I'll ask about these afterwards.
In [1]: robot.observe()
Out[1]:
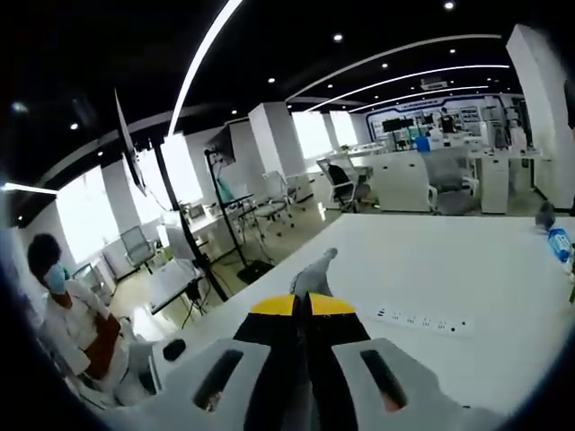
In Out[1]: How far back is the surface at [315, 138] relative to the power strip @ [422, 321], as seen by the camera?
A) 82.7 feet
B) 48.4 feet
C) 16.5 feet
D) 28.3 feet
C
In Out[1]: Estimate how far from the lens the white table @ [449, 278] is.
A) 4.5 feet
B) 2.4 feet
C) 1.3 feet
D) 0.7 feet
C
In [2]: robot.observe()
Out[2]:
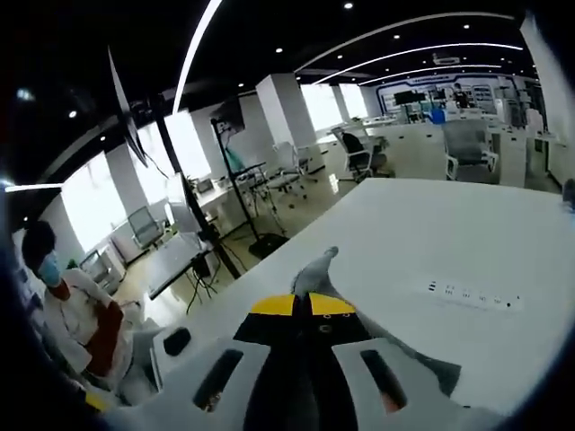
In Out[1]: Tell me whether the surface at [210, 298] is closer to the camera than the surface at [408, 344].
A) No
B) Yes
A
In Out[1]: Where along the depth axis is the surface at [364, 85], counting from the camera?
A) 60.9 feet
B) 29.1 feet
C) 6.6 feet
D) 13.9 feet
D
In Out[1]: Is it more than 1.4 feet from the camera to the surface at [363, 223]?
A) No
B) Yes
B
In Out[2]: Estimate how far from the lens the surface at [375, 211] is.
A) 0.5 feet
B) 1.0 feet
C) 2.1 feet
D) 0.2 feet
C
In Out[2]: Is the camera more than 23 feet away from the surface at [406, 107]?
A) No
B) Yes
A
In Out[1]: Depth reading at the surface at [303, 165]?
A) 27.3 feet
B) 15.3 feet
B
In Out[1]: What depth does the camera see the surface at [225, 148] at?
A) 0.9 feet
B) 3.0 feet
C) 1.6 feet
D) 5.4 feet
D
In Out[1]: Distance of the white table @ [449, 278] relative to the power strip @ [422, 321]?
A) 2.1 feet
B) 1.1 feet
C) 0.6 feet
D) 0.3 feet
C
